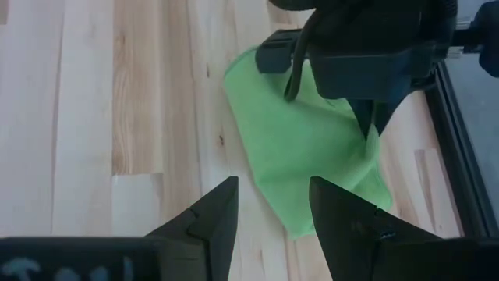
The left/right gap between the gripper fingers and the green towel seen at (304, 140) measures 1.5 inches right.
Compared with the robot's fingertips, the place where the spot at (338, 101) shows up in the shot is higher.
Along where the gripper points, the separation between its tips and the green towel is 5.0 inches.
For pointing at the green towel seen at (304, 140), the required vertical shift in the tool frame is down.
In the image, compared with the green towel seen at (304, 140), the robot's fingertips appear lower.
